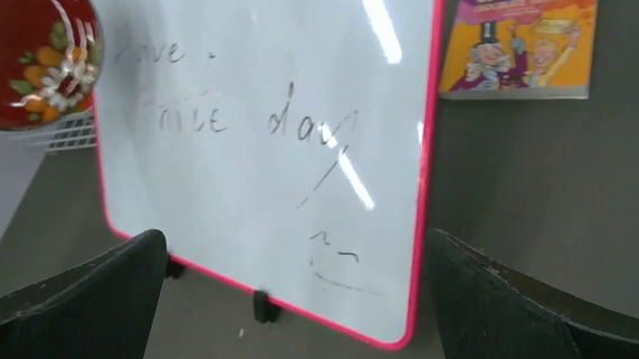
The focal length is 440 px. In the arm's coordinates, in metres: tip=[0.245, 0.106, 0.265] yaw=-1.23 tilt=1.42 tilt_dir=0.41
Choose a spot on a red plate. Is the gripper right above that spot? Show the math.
Red plate: pixel (28, 22)
Going straight down, the gripper lands at: (444, 349)
Offset right in the picture ≈ -0.264 m
Offset up in the picture ≈ 0.251 m
Picture right, in the arm's axes = (cos(yaw), sin(yaw)) = (cos(-1.23), sin(-1.23)) = (0.334, -0.942)
Picture up, in the arm's axes = (-sin(yaw), cos(yaw)) = (0.942, 0.334)
Move = offset right × picture right + offset up × picture up = -0.264 × (0.334, -0.942) + 0.251 × (0.942, 0.334) = (0.148, 0.333) m
New position = tip + move = (0.245, 0.106) + (0.148, 0.333) = (0.393, 0.439) m
Distance to move = √(0.148² + 0.333²) = 0.364 m
Lined up (within 0.02 m)? 0.364 ≥ 0.02, so no
